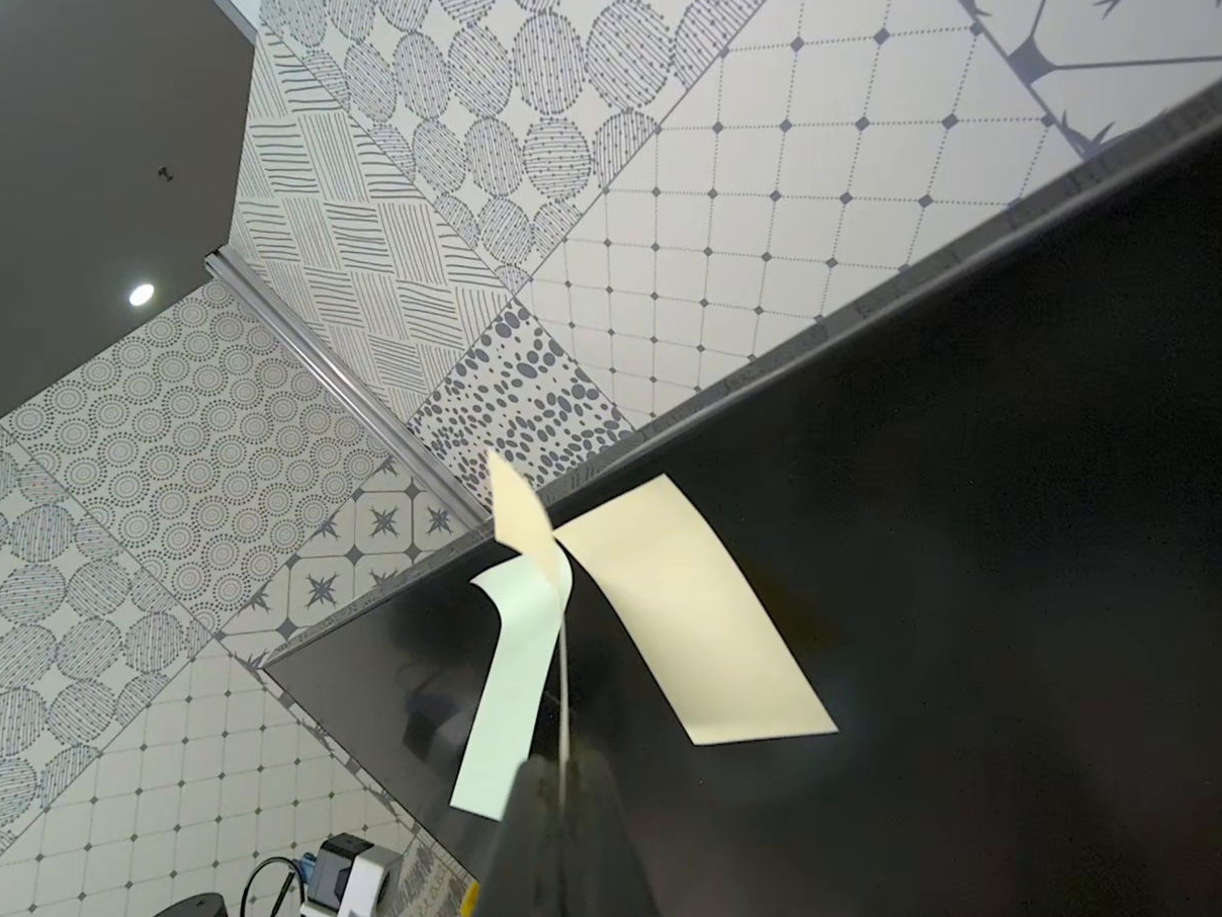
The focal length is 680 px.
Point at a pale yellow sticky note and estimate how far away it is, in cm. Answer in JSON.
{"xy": [720, 661], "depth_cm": 19.4}
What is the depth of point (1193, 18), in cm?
29.1
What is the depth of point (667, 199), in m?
0.50
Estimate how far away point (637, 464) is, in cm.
17.9
